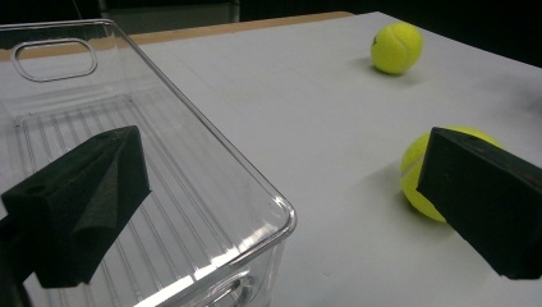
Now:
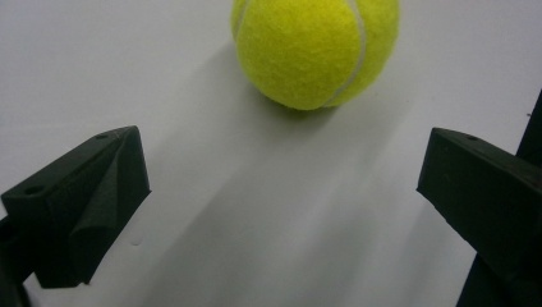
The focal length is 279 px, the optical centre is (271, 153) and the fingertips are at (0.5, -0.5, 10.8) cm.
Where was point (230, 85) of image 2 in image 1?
[382, 193]
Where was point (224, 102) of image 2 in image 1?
[378, 203]
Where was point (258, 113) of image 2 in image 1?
[402, 216]
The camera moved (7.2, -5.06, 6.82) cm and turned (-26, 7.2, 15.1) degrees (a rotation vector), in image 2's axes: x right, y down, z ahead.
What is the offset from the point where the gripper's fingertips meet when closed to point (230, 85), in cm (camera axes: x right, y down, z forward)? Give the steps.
Match in image 1: (382, 193)
Lens distortion: small
Corrected for the turn = (382, 193) rotated by (26, -7.2, -15.1) degrees = (338, 38)
Shift in x = 338 - 230 = 108 px
Pixels from centre = 338 - 271 = 67 px
Depth = (focal length * move right - pixels from centre * move ahead) / shift = (279 * 7.2 - 67 * 6.82) / 108 = (2008.8 - 456.94) / 108 = 1551.86 / 108 = 14.4 cm
Right of the camera = (x - centre x) * depth / focal length = (230 - 271) * 14.4 / 279 = -2.1 cm
Down from the camera = (y - centre y) * depth / focal length = (85 - 153) * 14.4 / 279 = -3.5 cm
Offset = (right, down, depth) - fingertips = (-2.1, -3.5, 14.4) - (0.5, -0.5, 10.8) = (-2.6, -3.0, 3.6) cm
Between the fingers? no
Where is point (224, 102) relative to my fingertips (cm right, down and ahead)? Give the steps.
Match in image 1: (378, 203)
Lens distortion: small
Corrected for the turn = (378, 203) rotated by (26, -7.2, -15.1) degrees = (335, 50)
Shift in x = 335 - 224 = 111 px
Pixels from centre = 335 - 271 = 64 px
Depth = (focal length * move right - pixels from centre * move ahead) / shift = (279 * 7.2 - 64 * 6.82) / 111 = (2008.8 - 436.48) / 111 = 1572.32 / 111 = 14.2 cm
Right of the camera = (x - centre x) * depth / focal length = (224 - 271) * 14.2 / 279 = -2.4 cm
Down from the camera = (y - centre y) * depth / focal length = (102 - 153) * 14.2 / 279 = -2.6 cm
Offset = (right, down, depth) - fingertips = (-2.4, -2.6, 14.2) - (0.5, -0.5, 10.8) = (-2.9, -2.1, 3.4) cm
Between the fingers? no
